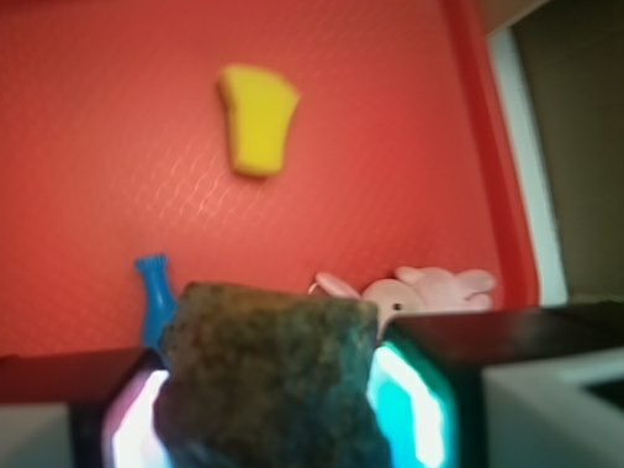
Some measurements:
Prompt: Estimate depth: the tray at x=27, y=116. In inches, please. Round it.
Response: around 8 inches

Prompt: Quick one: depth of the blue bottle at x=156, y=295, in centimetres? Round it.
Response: around 21 centimetres

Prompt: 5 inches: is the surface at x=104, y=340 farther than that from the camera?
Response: yep

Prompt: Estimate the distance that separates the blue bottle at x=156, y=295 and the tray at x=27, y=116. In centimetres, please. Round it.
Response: around 12 centimetres

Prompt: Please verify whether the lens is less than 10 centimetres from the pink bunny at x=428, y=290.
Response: nope

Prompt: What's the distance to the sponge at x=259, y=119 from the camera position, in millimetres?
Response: around 232 millimetres

